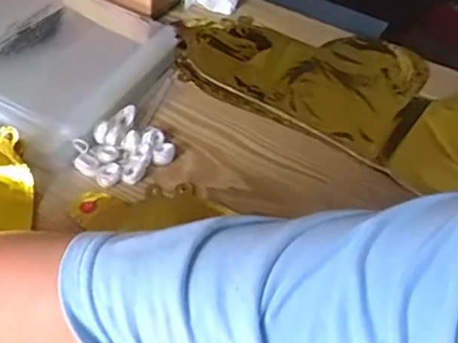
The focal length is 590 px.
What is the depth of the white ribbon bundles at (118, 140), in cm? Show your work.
Endpoints: (83, 174), (157, 127)
Real size ≈ 8.1 cm
Apparent size = √((157 − 83)² + (174 − 127)²) = 88 px
Depth = focal length × real size ÷ apparent size = 590 × 8.1 ÷ 88 = 54.3 cm
